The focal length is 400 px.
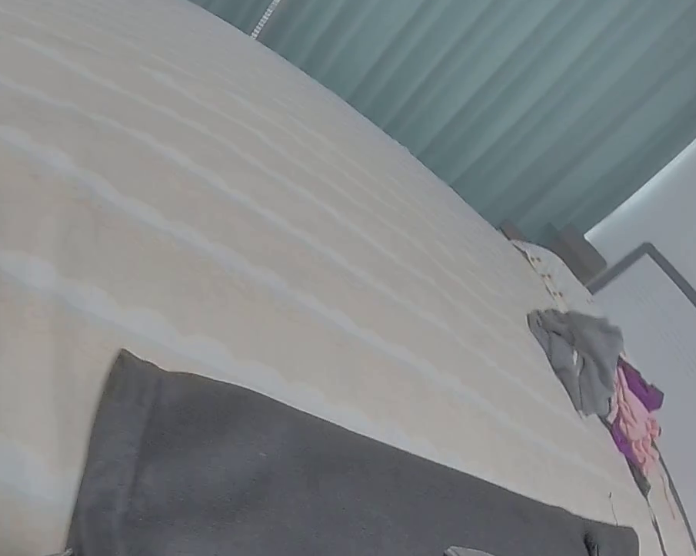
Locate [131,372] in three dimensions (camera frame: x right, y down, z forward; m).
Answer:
(-0.071, 0.030, 0.117)

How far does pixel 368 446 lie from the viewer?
0.18 meters

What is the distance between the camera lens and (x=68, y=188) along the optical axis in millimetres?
170

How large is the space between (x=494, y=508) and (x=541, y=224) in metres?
1.91

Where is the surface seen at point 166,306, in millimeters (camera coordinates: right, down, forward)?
(-79, 10, 164)

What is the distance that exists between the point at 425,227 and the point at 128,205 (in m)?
0.49

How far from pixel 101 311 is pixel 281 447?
8.9cm

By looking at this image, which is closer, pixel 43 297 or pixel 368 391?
pixel 43 297

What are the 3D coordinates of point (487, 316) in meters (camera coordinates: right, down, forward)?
(0.189, 0.046, 0.538)

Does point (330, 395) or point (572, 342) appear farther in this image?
point (572, 342)

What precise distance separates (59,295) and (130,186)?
0.323ft

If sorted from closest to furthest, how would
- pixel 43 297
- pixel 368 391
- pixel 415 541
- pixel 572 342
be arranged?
pixel 43 297
pixel 415 541
pixel 368 391
pixel 572 342

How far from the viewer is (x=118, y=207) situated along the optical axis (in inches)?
7.35

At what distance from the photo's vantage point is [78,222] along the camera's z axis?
6.30 inches

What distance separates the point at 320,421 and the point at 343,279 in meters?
0.15

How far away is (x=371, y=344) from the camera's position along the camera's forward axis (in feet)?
0.88

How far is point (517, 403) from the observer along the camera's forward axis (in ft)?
1.32

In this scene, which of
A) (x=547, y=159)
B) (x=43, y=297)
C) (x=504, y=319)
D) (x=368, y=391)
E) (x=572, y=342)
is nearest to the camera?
(x=43, y=297)

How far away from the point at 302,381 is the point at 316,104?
2.382 ft

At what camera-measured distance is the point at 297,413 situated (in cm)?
15.9

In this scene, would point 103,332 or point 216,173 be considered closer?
point 103,332

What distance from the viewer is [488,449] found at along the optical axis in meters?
0.29

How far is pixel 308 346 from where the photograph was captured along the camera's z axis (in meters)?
0.22
